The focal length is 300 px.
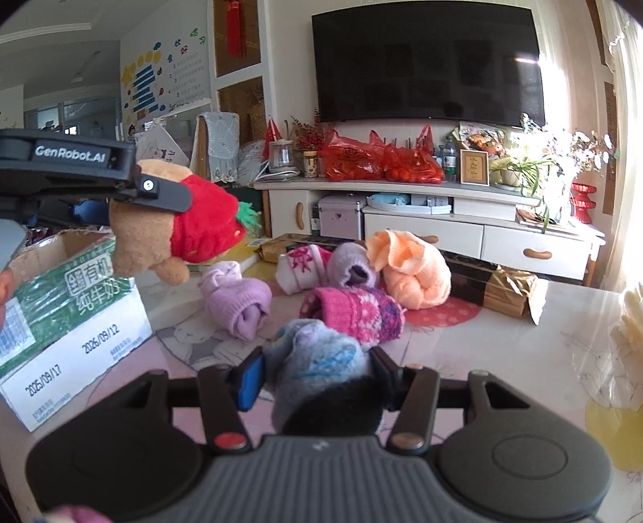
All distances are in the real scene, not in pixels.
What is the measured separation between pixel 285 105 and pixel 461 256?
1651 millimetres

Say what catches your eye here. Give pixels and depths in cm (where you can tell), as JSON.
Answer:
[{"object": "bear", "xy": [177, 225], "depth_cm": 17.3}, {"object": "pale blue knitted sock roll", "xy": [321, 358]}]

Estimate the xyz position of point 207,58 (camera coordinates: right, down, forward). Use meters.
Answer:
(-0.845, -1.676, 1.666)

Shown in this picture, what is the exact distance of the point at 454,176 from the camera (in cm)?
127.3

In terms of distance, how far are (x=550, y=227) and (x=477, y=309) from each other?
3.598 feet

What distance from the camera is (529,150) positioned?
1.105 metres

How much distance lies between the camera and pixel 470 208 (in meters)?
1.185

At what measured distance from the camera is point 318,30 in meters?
1.243

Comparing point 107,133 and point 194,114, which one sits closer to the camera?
point 194,114

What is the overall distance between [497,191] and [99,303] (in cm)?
137.2

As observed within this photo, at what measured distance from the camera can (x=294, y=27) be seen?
1326mm

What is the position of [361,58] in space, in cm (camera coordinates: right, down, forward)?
(21.8, -117.4, 124.4)

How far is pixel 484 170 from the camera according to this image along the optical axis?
1165 millimetres

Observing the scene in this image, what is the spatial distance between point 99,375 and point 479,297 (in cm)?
46.3

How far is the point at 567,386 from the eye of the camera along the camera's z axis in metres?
0.200

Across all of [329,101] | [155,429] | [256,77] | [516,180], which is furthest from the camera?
[256,77]

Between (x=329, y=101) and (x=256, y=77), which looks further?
(x=256, y=77)

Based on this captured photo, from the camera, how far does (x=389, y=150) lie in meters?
1.253
